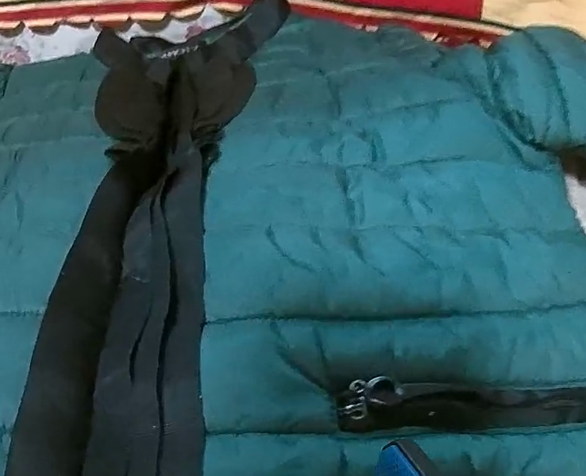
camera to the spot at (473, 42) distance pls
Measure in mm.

Somewhere near 430 mm.

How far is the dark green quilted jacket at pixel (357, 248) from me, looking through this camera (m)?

Depth: 0.205 m.

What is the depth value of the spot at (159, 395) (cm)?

Close to 15.9 cm.

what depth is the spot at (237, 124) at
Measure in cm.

28.4 cm, roughly.

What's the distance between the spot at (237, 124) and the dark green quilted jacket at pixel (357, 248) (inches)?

Around 4.8 in, point to point.

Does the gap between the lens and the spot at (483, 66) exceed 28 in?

no

